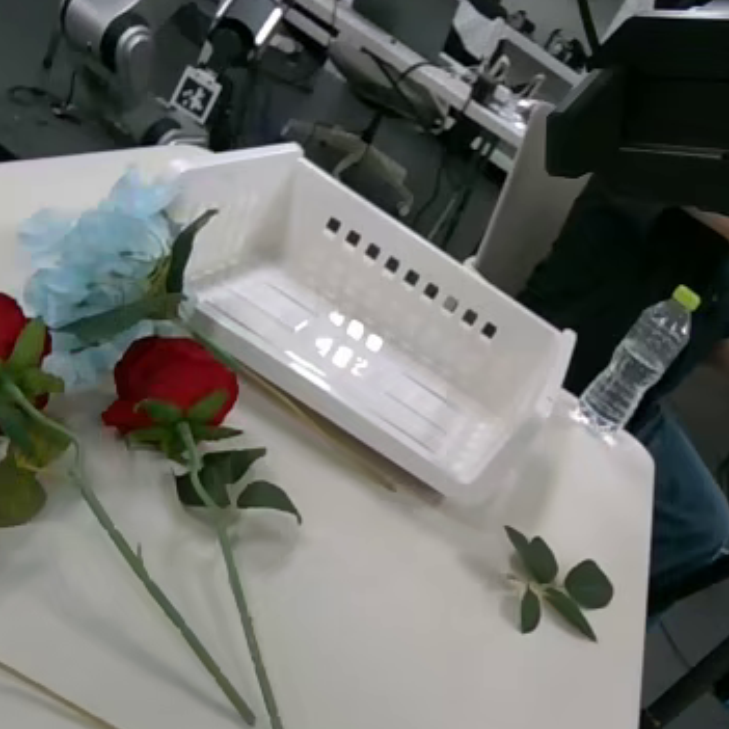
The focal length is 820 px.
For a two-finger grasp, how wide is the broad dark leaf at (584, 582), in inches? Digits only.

1.7

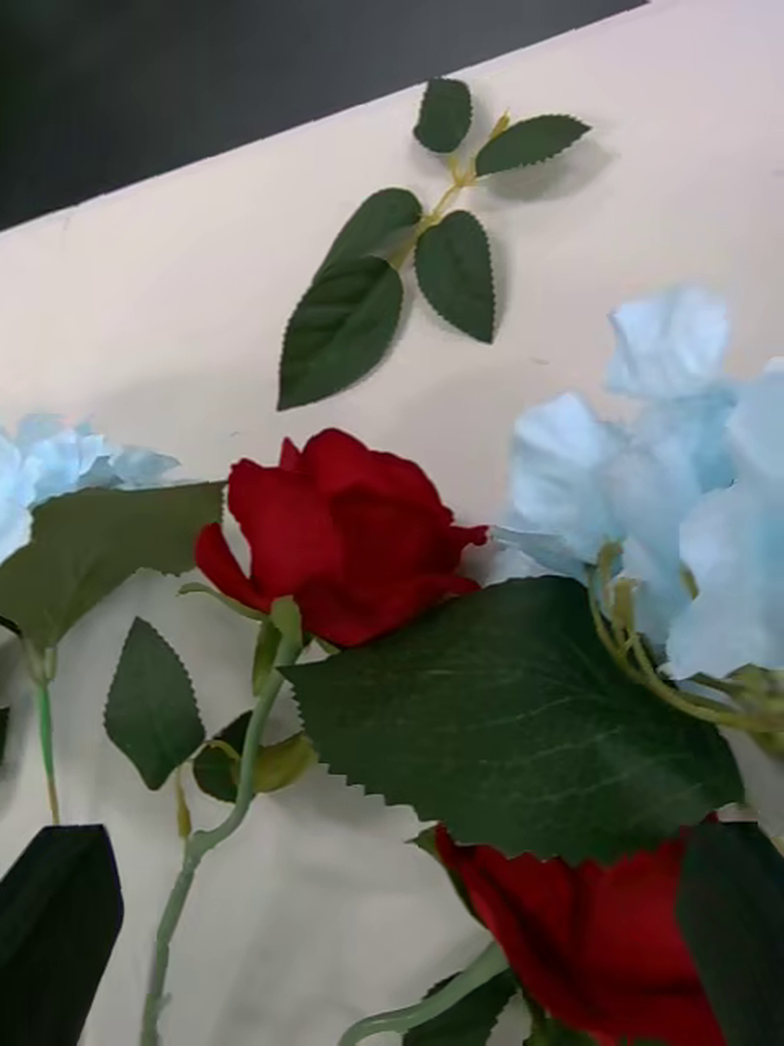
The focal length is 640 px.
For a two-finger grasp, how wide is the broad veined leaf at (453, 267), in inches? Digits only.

1.2

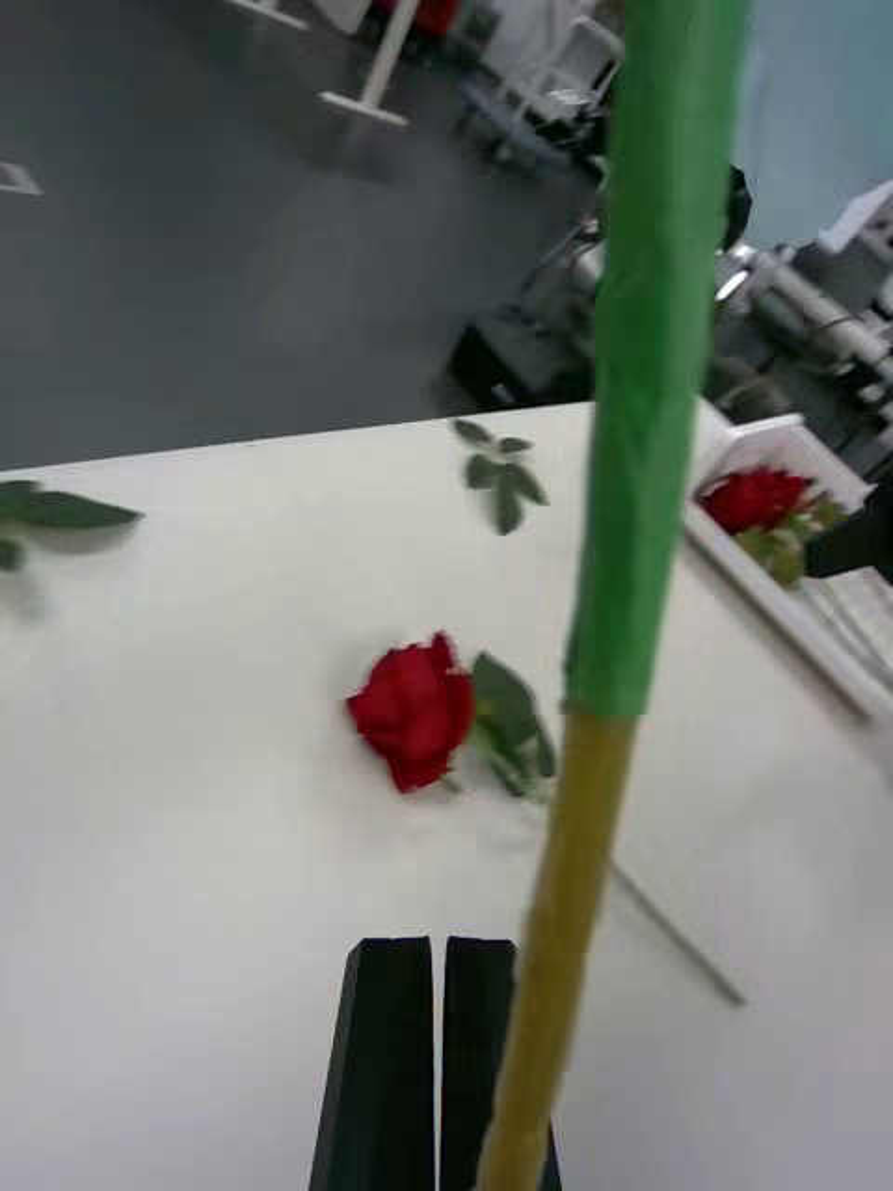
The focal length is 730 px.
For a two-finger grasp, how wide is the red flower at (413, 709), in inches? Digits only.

2.8

